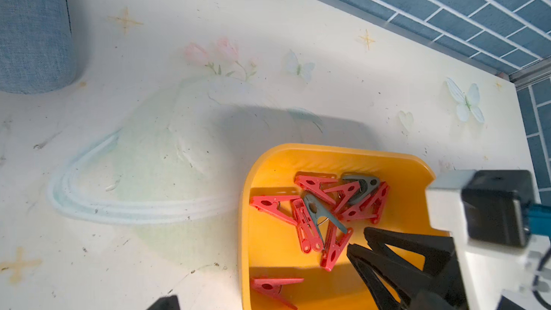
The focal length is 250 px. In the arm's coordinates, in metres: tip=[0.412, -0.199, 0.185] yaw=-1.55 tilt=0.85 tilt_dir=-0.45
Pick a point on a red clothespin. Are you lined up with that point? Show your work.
Red clothespin: pixel (265, 286)
Where the gripper would land, going straight down: (215, 256)
Error right in the picture ≈ 0.049 m
Error up in the picture ≈ -0.029 m
Picture right, in the arm's axes = (cos(yaw), sin(yaw)) = (cos(-1.55), sin(-1.55)) = (0.021, -1.000)
Picture up, in the arm's axes = (-sin(yaw), cos(yaw)) = (1.000, 0.021)
Move = error right · picture right + error up · picture up = 0.049 · (0.021, -1.000) + (-0.029) · (1.000, 0.021) = (-0.028, -0.050) m
New position = tip + move = (0.412, -0.199) + (-0.028, -0.050) = (0.384, -0.249) m
Distance to move = √((-0.028)² + (-0.050)²) = 0.057 m
Lined up (within 0.02 m)? 0.057 ≥ 0.02, so no
